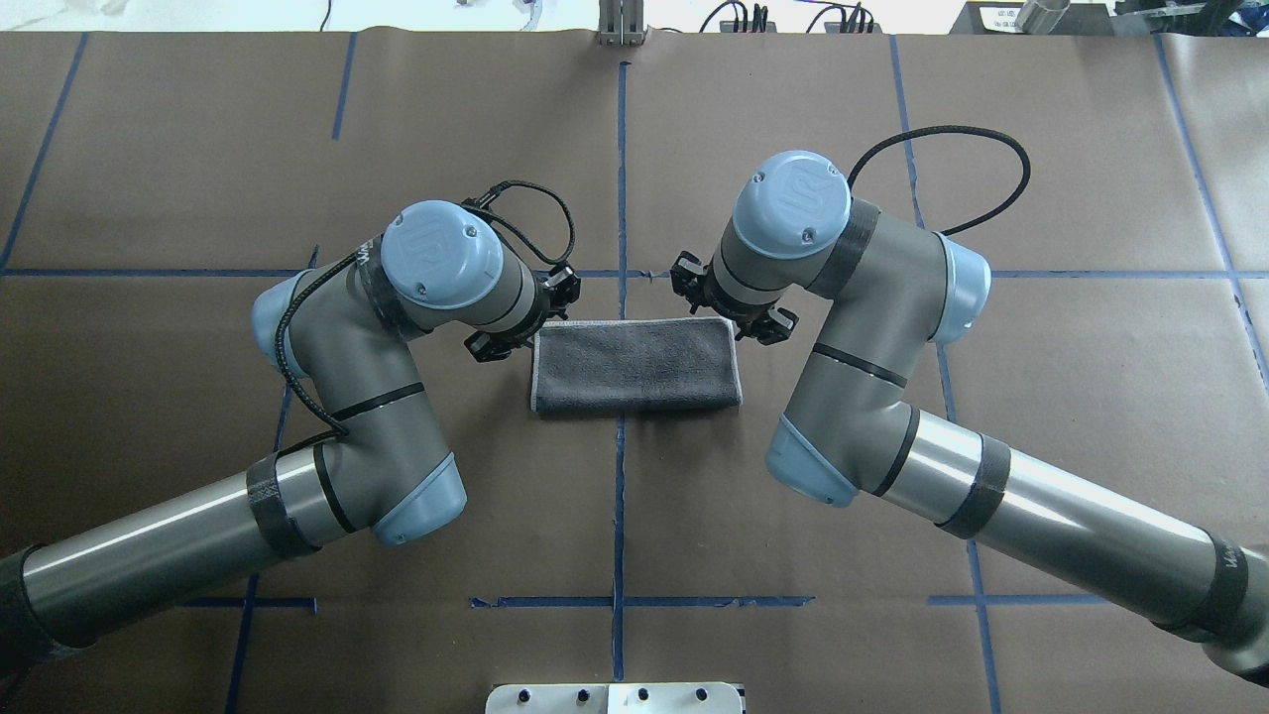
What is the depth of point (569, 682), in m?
0.714
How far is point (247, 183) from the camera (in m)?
0.939
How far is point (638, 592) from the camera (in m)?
0.760
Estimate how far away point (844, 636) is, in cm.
74.6
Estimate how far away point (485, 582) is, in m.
0.763
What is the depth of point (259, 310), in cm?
51.8
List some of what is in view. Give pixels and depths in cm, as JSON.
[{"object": "metal cup", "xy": [1036, 17], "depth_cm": 107.8}, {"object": "aluminium frame post", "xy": [621, 22], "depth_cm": 99.2}]
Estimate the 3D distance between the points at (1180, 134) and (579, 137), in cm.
85.1
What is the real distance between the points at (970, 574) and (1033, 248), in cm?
43.8
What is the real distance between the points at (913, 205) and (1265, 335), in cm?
45.6
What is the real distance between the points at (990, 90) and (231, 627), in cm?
119.6
